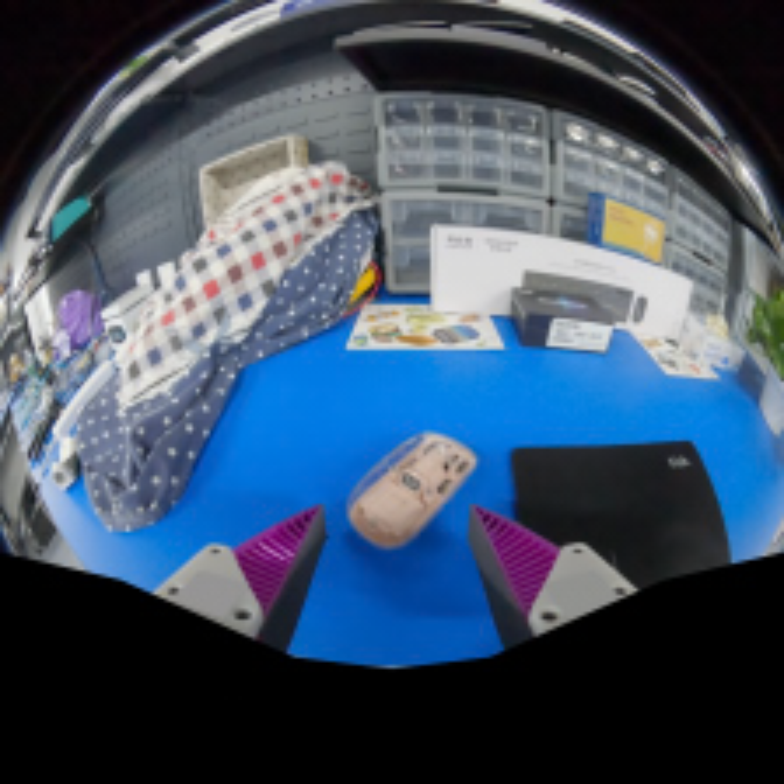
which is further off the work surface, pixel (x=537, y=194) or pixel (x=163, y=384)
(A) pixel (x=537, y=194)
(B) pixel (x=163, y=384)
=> A
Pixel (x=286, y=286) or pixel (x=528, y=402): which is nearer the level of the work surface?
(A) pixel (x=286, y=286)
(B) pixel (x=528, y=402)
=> B
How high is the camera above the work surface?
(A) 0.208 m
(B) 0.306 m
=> A
